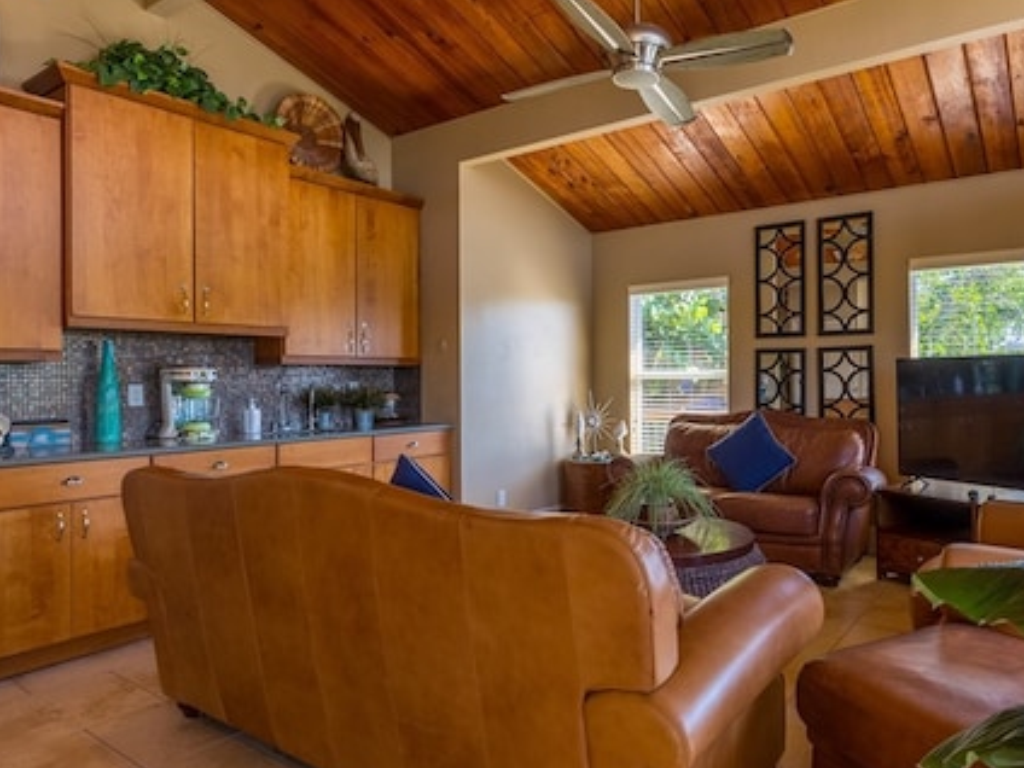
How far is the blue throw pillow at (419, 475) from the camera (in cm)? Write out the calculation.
Endpoints: (390, 476), (452, 497)
Physical span ≈ 19.5 cm
Span in pixels = √((452 - 390)² + (497 - 476)²) = 65 px
Focal length ≈ 700 px
Distance = focal length · physical span / span in pixels = 700 · 19.5 / 65 = 210.0 cm
